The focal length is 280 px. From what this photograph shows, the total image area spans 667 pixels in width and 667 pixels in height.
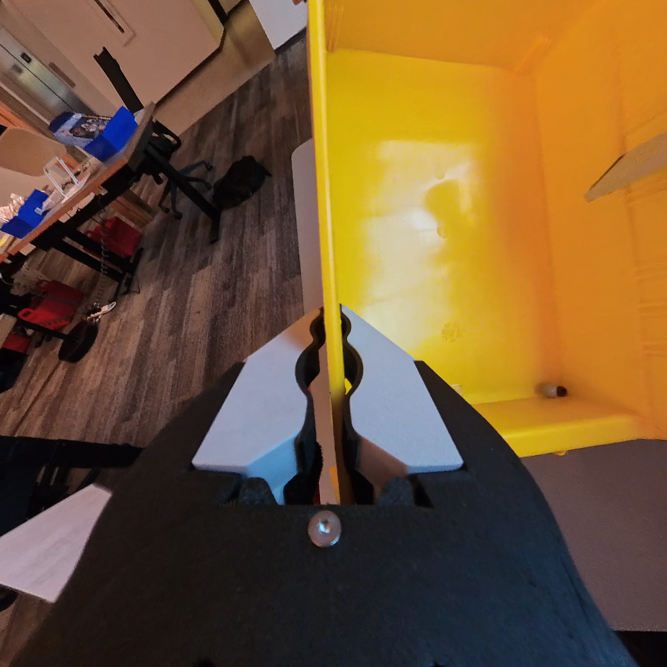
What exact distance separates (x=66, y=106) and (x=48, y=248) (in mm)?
5062

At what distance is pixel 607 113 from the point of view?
0.17m

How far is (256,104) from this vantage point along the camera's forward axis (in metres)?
3.08

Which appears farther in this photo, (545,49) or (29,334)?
(29,334)

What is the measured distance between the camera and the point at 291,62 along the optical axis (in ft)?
10.25

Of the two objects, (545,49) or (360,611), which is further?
(545,49)

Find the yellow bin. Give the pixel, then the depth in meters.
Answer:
(451, 223), 0.202 meters

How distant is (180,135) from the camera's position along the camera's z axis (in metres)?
3.95

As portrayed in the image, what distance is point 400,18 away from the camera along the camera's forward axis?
0.18m

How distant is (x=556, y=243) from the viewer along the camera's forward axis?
21.0cm

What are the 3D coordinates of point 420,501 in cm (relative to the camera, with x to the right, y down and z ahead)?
(1.8, 3.6, 5.9)

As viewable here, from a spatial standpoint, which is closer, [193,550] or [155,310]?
[193,550]

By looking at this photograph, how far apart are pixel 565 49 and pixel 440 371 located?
0.23 meters

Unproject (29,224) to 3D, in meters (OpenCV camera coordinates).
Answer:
(-1.919, -0.686, 1.768)

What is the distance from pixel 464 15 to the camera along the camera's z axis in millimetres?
182

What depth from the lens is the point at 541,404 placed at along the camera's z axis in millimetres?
191

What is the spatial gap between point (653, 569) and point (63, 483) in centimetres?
196.4

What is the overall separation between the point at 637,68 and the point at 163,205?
3616 millimetres
